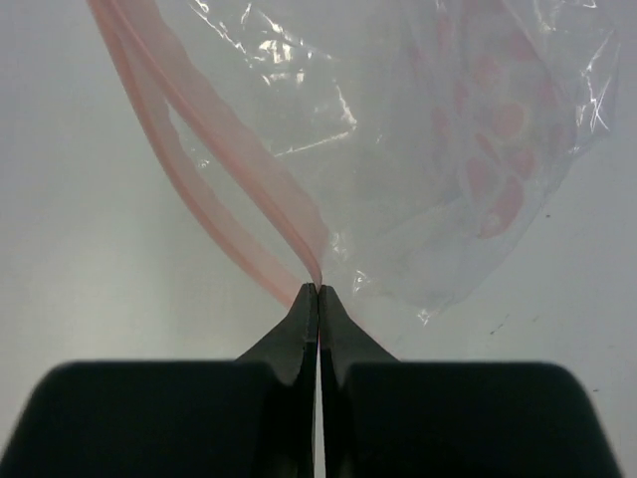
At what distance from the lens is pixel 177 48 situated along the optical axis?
26.1 cm

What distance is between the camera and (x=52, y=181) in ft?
0.823

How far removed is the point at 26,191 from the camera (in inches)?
9.77

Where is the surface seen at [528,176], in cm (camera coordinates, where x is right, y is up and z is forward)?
(16.9, 5.5, 31.9)

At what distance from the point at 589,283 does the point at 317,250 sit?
0.819 feet

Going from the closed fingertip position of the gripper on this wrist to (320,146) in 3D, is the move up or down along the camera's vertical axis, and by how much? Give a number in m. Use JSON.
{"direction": "up", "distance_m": 0.089}

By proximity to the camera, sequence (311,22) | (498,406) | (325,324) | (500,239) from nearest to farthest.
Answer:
1. (498,406)
2. (325,324)
3. (311,22)
4. (500,239)

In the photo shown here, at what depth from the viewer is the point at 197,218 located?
0.887ft

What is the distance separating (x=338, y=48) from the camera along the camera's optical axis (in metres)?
0.284

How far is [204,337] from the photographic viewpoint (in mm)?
276

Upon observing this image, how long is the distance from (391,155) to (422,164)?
0.088 ft

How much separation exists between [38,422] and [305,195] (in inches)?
10.16

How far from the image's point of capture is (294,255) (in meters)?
0.286

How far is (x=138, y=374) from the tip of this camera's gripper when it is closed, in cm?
11.6

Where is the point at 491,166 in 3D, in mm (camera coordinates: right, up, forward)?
(135, 61, 311)

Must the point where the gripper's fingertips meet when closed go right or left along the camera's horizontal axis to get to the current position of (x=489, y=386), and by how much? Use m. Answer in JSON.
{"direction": "right", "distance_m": 0.016}

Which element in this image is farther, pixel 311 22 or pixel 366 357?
pixel 311 22

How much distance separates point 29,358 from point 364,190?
25.5cm

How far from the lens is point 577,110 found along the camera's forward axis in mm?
326

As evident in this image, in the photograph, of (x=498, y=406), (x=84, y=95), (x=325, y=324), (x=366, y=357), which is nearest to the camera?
(x=498, y=406)

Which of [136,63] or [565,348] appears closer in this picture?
[136,63]

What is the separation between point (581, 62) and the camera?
32.4cm

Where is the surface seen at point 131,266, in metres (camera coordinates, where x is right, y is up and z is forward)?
(-0.130, -0.016, 0.264)

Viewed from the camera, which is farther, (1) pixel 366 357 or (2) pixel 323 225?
(2) pixel 323 225

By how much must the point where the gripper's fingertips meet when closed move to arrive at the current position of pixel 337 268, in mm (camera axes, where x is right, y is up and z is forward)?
(13, 1, 142)

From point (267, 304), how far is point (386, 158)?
0.140 m

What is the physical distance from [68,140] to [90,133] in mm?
14
